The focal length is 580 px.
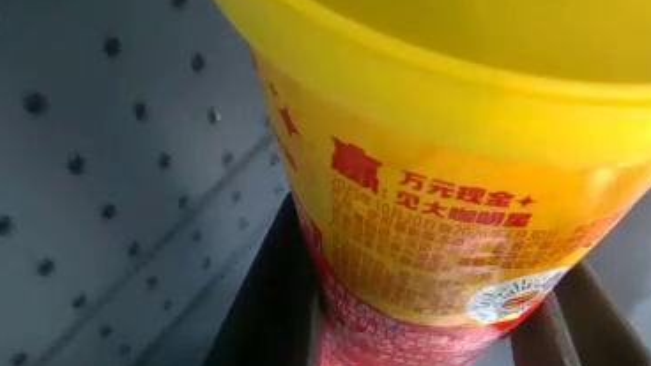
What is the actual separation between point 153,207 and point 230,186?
41mm

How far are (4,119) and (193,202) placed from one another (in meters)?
0.087

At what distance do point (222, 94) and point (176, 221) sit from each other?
0.051 metres

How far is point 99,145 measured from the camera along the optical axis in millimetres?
167

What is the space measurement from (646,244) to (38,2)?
0.278m

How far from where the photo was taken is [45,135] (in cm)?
15.0

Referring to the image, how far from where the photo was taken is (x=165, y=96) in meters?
0.179

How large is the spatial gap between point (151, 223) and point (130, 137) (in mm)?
40

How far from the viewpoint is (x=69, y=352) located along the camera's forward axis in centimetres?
20.1

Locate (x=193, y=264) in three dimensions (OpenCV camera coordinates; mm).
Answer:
(-54, 34, 242)

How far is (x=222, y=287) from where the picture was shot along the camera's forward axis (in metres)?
0.263

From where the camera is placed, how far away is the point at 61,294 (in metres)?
0.183

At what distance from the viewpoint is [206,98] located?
195mm

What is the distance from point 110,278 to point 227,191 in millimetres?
57

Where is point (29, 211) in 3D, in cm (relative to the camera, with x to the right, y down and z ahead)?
(-7.8, 0.8, 15.7)

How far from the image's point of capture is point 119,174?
178mm

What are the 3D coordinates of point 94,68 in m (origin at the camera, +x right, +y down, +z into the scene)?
(-0.058, -0.029, 0.152)

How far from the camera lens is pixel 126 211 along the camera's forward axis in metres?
0.190
